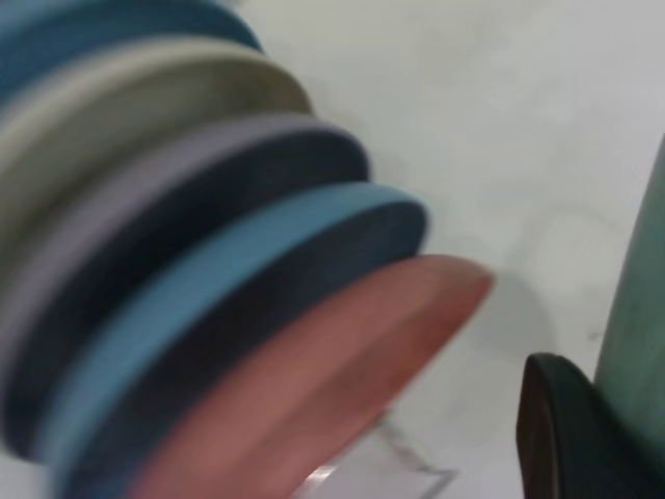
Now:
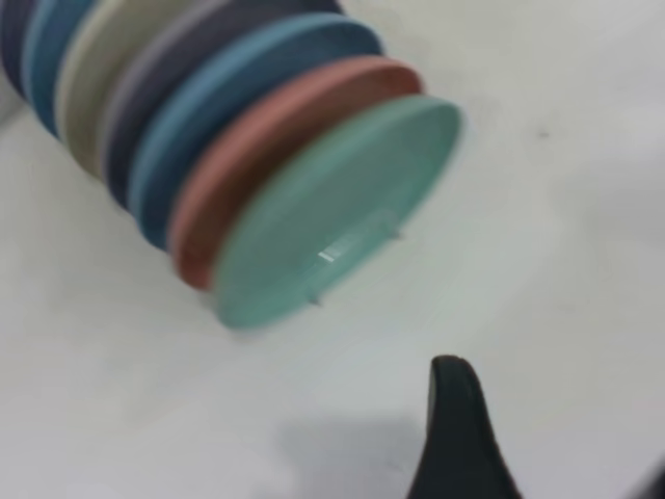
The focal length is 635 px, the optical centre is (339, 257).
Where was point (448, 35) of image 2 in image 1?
[467, 201]
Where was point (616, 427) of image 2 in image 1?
out of view
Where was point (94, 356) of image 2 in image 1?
out of view
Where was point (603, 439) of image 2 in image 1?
out of view
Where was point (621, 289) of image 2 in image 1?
out of view
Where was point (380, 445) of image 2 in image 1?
out of view
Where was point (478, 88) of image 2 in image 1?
[504, 272]
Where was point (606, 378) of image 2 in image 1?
out of view
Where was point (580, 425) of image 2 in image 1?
out of view
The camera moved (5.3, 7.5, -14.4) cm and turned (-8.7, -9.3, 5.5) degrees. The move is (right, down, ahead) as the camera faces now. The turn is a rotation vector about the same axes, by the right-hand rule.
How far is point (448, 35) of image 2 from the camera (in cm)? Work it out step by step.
In image 1: (467, 201)
Lens distortion: small
Without the rotation = (467, 201) rotated by (8.7, 9.3, -5.5) degrees = (573, 78)
Parallax in x = 573 - 448 = 125 px
Pixels from centre = 573 - 339 = 234 px
Depth = (focal length * move right - pixels from centre * move ahead) / parallax = (635 * 5.3 - 234 * (-14.4)) / 125 = (3365.5 - (-3369.6)) / 125 = 6735.1 / 125 = 53.9 cm
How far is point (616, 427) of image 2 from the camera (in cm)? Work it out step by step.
In image 1: out of view, so can't triangulate
Estimated depth: about 47.0 cm
